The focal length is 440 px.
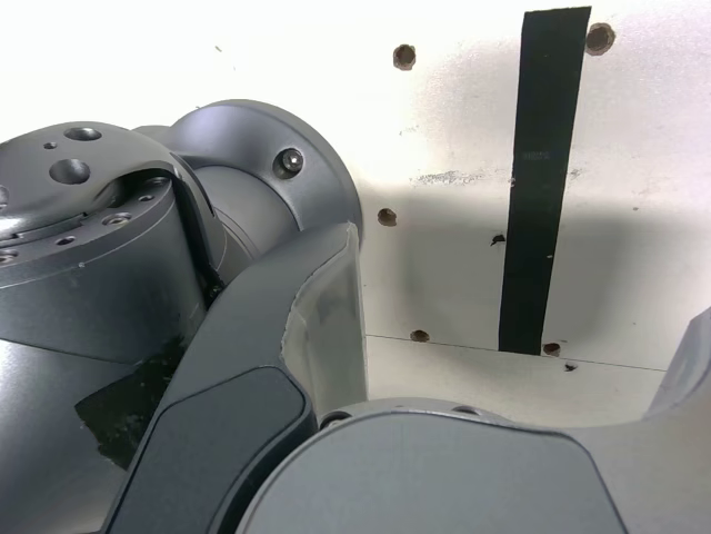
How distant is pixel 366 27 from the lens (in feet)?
0.518

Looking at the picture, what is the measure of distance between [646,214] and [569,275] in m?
0.038

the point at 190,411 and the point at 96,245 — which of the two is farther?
the point at 96,245

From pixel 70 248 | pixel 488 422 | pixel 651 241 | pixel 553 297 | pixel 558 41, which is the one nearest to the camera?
pixel 488 422

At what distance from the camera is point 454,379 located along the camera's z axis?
24.0cm

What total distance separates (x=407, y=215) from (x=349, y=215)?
2.6 cm

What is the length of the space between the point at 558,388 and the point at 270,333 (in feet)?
0.638

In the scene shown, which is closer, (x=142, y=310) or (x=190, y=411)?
(x=190, y=411)

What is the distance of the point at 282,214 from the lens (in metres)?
0.178

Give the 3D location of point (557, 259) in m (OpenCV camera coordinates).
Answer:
(0.088, -0.003, 0.185)

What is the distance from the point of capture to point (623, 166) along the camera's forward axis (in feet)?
0.519

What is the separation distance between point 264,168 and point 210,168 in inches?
0.86

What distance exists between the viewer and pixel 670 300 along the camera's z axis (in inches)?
7.11

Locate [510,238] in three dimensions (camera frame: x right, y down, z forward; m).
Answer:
(0.068, -0.013, 0.186)

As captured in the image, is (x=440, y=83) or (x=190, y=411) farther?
(x=440, y=83)

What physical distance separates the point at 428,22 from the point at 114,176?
0.116 metres

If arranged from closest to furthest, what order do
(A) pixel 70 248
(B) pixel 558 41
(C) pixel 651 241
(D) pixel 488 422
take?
(D) pixel 488 422
(A) pixel 70 248
(B) pixel 558 41
(C) pixel 651 241

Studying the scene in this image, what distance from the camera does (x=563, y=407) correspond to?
0.230 metres

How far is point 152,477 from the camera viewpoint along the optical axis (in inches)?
2.40

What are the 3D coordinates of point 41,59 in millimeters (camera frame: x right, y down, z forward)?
(-148, -99, 205)

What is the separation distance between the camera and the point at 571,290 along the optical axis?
19.1 cm

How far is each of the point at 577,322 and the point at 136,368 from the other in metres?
0.182

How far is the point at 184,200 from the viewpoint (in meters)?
0.116
